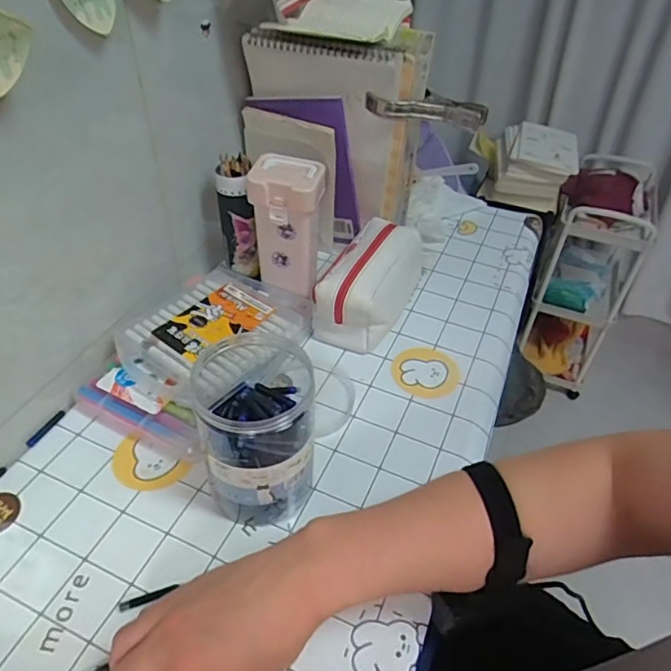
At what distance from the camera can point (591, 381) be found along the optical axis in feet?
5.605

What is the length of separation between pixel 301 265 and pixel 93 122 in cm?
28.4

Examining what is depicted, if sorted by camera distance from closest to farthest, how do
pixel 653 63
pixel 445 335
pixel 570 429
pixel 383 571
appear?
pixel 383 571 → pixel 445 335 → pixel 570 429 → pixel 653 63

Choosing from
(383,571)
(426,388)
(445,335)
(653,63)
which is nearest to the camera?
(383,571)

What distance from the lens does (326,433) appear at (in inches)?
22.80

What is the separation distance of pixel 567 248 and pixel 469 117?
1.129m

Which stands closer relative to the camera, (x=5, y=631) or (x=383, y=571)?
(x=383, y=571)

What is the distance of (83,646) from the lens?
0.418 metres

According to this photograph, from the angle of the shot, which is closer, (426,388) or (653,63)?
(426,388)

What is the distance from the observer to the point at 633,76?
6.610 feet

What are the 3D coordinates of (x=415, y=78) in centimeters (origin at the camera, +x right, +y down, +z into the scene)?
(10.0, -32.1, 68.0)

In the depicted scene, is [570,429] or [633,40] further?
[633,40]

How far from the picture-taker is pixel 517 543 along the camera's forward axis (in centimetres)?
36.9

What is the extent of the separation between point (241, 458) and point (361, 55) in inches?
18.95

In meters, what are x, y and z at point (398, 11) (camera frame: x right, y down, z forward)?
(0.086, -0.441, 0.740)

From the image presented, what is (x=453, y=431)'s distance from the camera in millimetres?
590

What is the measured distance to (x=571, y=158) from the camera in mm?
1361

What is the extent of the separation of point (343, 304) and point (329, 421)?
136 mm

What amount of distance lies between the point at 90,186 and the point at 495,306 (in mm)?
528

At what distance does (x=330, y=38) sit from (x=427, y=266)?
1.102 feet

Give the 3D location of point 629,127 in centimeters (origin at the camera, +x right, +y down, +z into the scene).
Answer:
(115.5, -81.6, 213.1)

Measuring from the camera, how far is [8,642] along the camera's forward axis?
418 mm

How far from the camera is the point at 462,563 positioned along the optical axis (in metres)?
0.370
